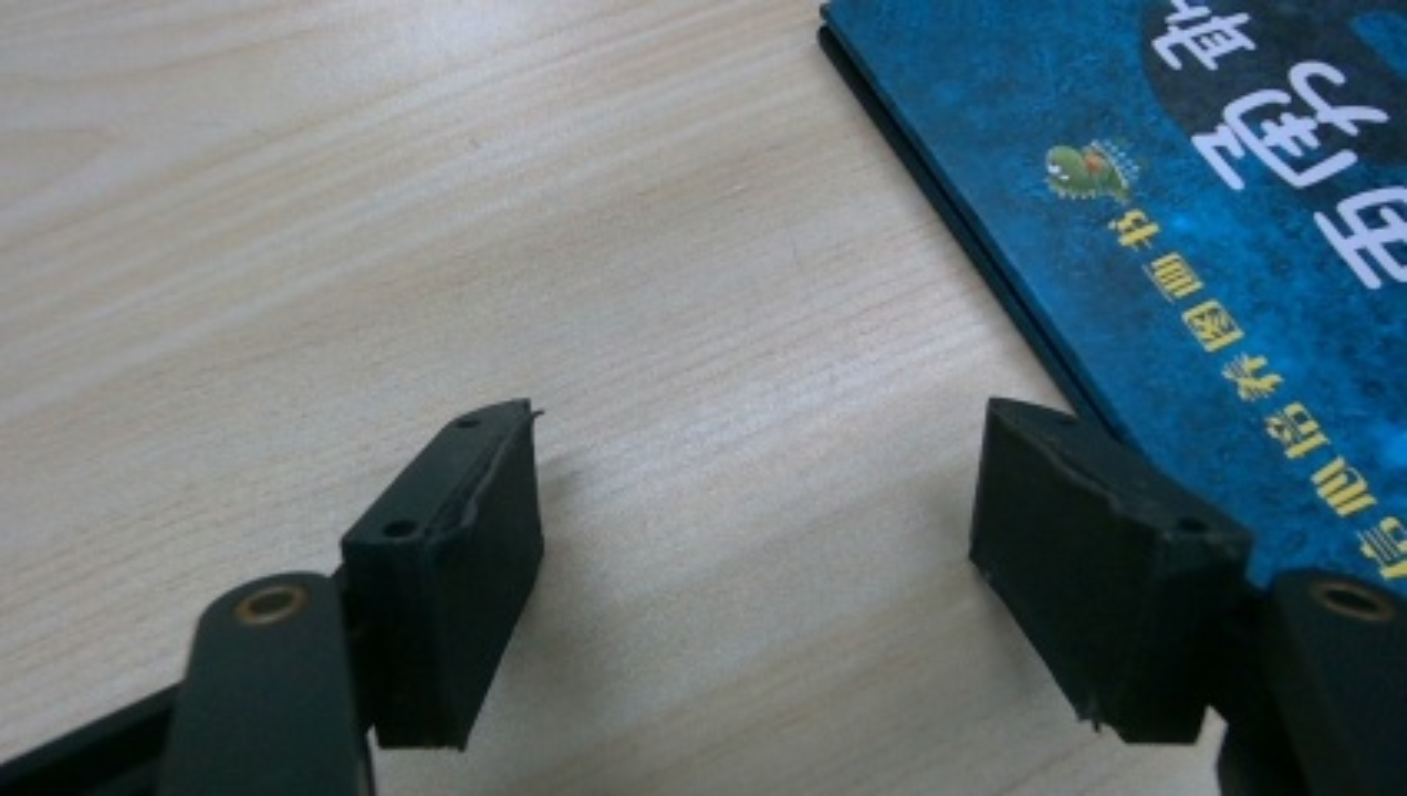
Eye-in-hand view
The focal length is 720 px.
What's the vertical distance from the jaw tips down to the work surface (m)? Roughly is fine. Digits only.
0.03
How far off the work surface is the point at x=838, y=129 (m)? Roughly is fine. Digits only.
0.00
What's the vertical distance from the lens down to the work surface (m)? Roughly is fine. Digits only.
0.14
